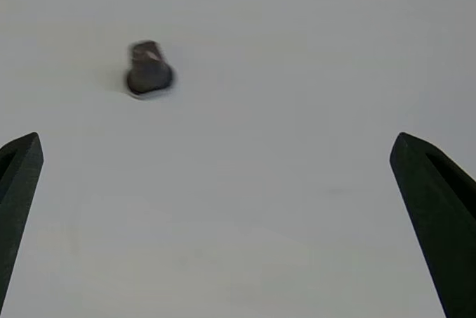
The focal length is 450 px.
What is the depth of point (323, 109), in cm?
29.0
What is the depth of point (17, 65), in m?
0.327
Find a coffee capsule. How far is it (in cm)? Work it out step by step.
Location: (147, 70)
Edge pixels: (139, 41), (153, 91)
Span in the image = sqrt((153 - 139)^2 + (91 - 41)^2) = 52 px
Actual span ≈ 3.3 cm
Distance from the camera = focal length * actual span / span in the image = 450 * 3.3 / 52 = 28.6 cm
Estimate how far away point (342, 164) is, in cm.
26.6
